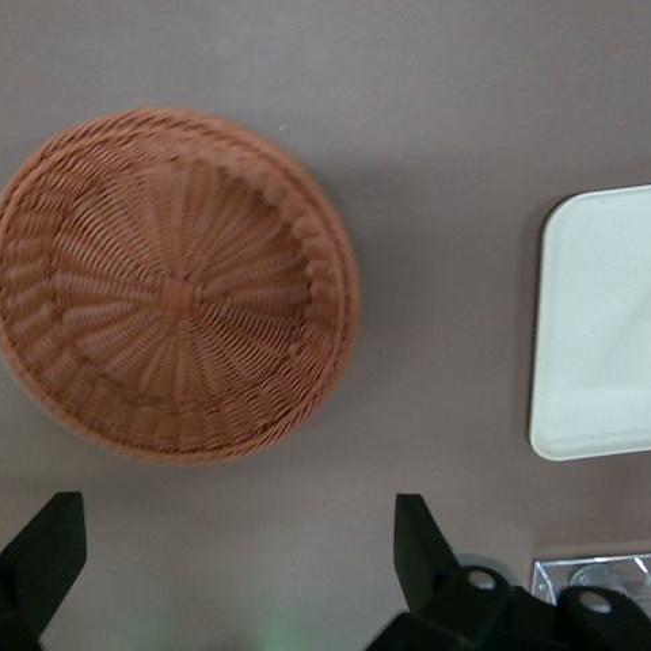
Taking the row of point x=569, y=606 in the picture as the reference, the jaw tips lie above it.
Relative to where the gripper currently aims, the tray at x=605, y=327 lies 31 cm to the right and 0 cm up.
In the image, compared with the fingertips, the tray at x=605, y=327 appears higher.
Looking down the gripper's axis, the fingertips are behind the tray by 32 cm.
